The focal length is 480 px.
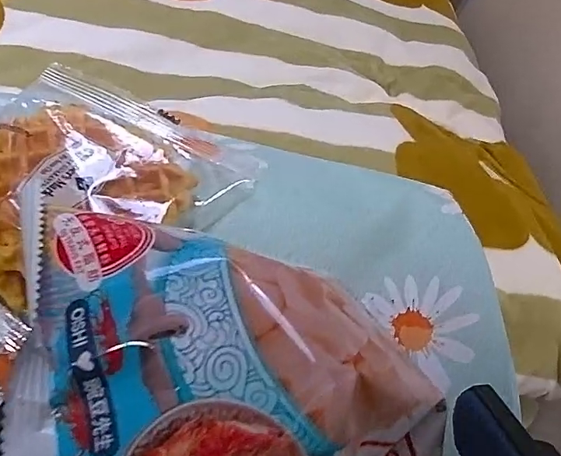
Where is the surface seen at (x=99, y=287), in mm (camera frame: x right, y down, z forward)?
(-39, 13, 97)

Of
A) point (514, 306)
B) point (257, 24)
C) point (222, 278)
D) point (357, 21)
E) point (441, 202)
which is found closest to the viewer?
point (222, 278)

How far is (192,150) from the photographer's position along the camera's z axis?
0.208m

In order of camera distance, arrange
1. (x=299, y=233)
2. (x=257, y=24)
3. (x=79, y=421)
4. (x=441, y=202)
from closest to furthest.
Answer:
(x=79, y=421)
(x=299, y=233)
(x=441, y=202)
(x=257, y=24)

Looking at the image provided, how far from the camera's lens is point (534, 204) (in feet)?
1.608

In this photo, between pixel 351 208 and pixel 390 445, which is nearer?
pixel 390 445

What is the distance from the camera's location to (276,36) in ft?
1.966

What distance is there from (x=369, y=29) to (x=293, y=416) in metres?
0.701

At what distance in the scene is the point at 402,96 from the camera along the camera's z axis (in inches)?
23.90

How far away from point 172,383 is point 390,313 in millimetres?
132

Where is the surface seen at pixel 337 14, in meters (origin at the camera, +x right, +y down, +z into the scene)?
(0.090, -0.327, 0.680)

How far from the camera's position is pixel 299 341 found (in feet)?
0.300

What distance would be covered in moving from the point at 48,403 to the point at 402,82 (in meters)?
0.633

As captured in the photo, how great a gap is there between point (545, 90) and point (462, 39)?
0.192m

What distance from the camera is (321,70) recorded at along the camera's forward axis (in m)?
0.585

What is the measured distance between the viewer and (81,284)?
97mm

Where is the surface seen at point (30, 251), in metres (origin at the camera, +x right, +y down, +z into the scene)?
(-0.058, 0.005, 0.101)

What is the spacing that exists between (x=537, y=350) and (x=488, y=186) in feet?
0.578

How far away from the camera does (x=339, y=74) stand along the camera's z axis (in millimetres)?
591

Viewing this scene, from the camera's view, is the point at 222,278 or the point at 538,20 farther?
the point at 538,20

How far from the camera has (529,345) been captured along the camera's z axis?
15.17 inches

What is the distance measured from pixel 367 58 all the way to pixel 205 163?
1.638 ft

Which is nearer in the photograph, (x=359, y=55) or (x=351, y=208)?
(x=351, y=208)
